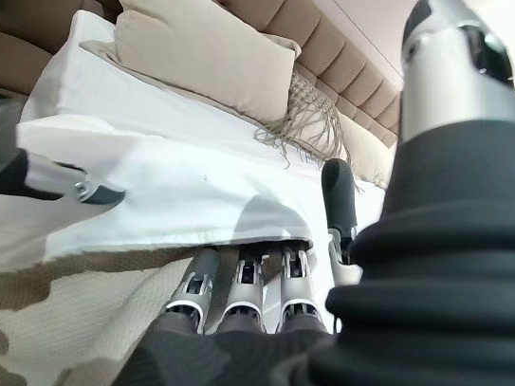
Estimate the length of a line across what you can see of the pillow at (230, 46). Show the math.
Actual size ≈ 56.5 cm
Edge pixels: (122, 3), (291, 71)
Apparent size = √((291 - 122)² + (71 - 3)²) = 182 px
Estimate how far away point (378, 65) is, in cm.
165.0
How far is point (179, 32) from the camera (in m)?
0.761
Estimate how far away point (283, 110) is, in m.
1.023
